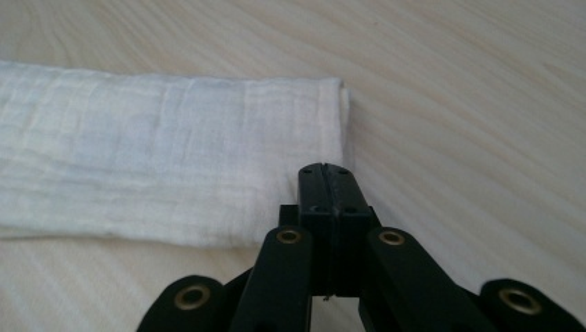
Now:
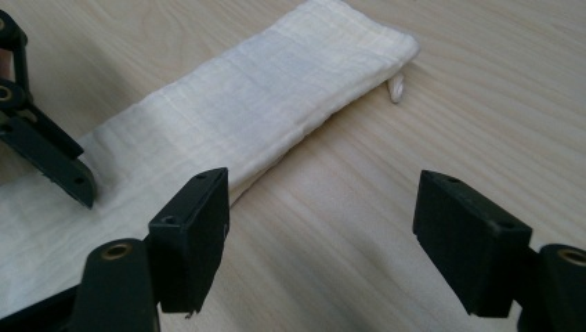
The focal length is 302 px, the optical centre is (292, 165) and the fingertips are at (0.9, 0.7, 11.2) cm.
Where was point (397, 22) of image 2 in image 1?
[348, 56]
